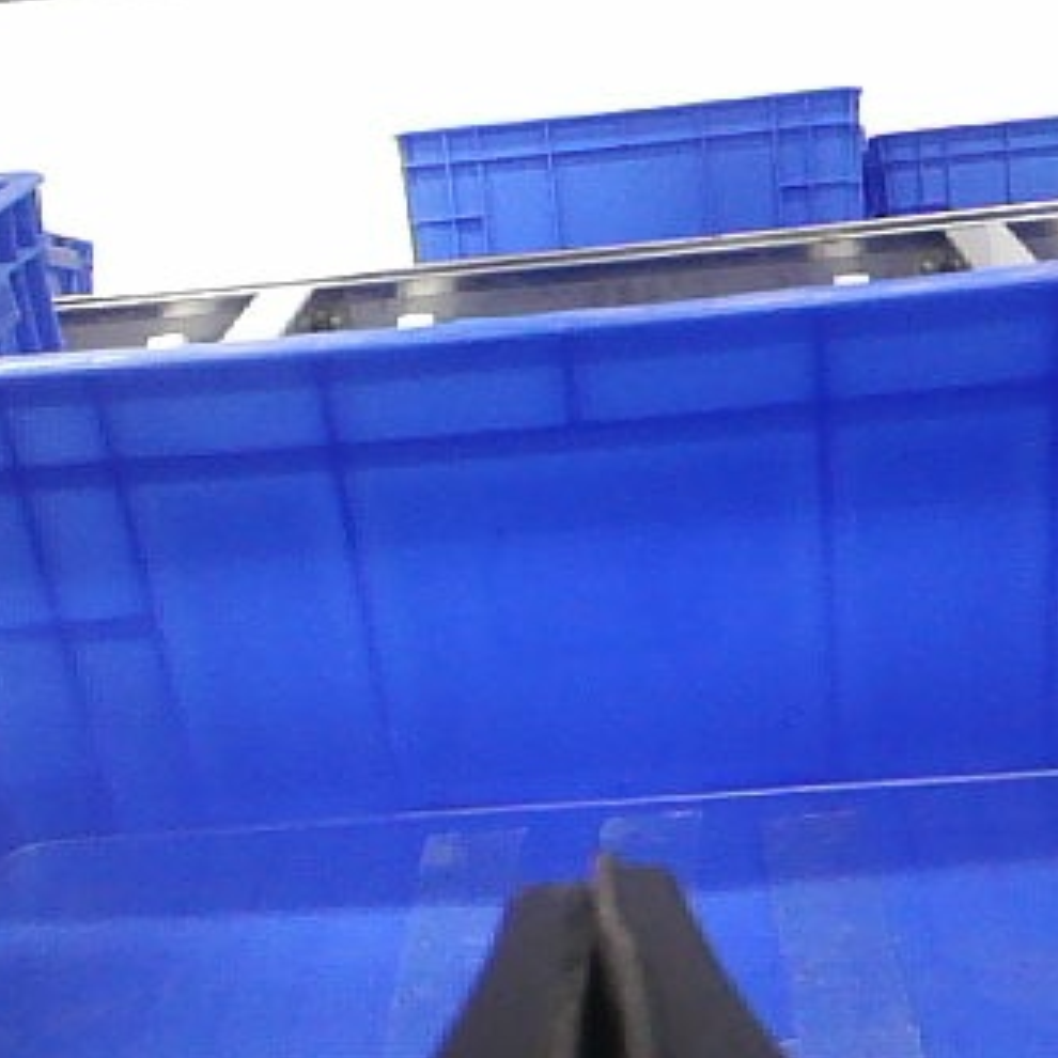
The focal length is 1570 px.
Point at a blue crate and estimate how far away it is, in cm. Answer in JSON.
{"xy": [755, 165], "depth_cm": 147.9}
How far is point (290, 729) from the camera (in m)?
0.491
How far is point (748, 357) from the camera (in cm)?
43.4
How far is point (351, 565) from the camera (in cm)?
46.6
